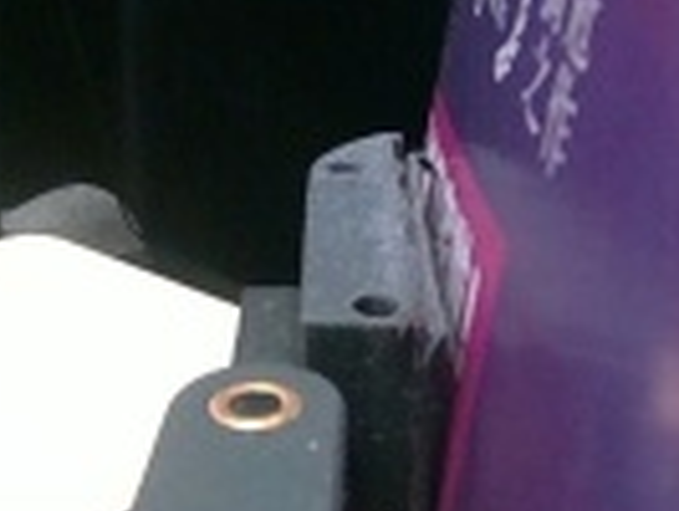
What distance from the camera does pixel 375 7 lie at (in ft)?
4.405

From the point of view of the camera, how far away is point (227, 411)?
7.8cm

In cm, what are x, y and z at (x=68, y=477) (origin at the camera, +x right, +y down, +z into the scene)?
(-10.0, 8.1, 41.7)

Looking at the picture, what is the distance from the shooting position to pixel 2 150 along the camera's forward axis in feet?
4.966

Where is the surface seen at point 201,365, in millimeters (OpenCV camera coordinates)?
(-60, 48, 494)

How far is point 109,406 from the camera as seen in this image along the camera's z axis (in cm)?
46.1

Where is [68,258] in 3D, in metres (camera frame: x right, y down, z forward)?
(-0.139, 0.001, 0.573)

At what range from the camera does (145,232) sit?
1681mm

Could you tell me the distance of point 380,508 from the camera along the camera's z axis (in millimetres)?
92

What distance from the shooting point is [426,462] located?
94mm

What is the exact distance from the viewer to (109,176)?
1691 mm

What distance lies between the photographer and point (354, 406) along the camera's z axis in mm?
91
